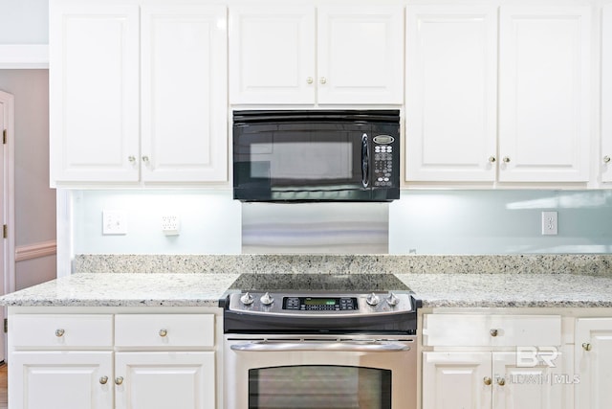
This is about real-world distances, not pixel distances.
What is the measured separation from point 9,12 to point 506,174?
2.67m

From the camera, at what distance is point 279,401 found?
1.65 metres

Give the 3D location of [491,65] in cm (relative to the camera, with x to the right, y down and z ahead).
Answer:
(83, -63, 192)

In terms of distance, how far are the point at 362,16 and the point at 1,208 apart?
287cm

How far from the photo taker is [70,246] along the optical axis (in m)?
2.22

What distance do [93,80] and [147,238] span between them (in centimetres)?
81

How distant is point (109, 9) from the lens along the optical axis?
75.9 inches

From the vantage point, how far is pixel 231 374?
64.8 inches

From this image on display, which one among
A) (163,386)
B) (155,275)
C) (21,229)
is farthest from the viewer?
(21,229)

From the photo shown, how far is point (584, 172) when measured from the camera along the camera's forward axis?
1.92 meters

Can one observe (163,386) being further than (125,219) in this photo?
No

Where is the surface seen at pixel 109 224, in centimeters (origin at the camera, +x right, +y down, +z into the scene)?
(-103, 11, 224)

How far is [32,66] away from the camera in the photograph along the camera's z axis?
228 centimetres

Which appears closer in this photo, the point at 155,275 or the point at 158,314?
the point at 158,314

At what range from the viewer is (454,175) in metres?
1.92

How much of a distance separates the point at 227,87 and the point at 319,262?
97 centimetres

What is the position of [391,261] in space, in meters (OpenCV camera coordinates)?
(0.44, 0.30, 2.20)

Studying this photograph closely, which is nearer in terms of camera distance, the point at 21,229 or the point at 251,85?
the point at 251,85

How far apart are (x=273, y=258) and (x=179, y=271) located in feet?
1.63

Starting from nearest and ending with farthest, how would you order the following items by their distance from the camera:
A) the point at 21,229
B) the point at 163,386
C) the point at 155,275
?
the point at 163,386
the point at 155,275
the point at 21,229

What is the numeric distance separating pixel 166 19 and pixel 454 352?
1872 mm

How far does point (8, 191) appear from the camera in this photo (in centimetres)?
315

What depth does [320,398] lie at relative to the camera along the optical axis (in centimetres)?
164
